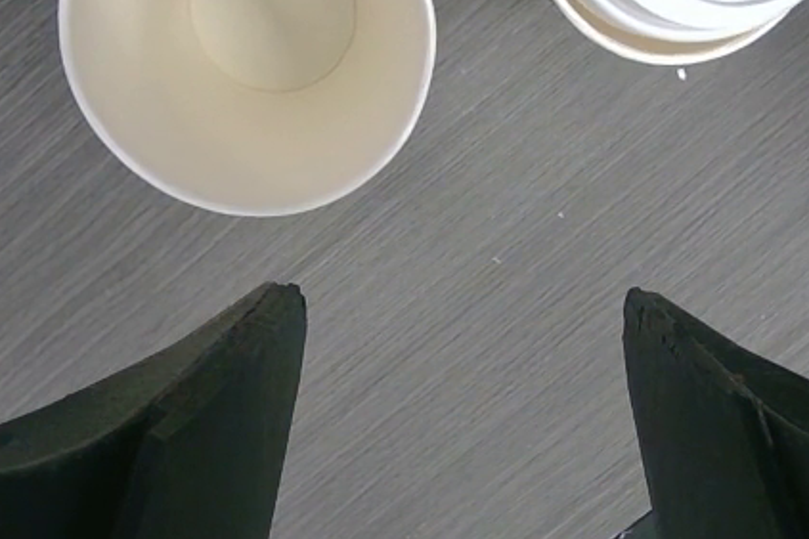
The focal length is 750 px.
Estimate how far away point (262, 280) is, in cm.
31.6
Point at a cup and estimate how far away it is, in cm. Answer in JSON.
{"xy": [249, 31], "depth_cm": 27.8}
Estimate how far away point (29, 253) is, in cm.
29.3
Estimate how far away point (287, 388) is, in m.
0.138
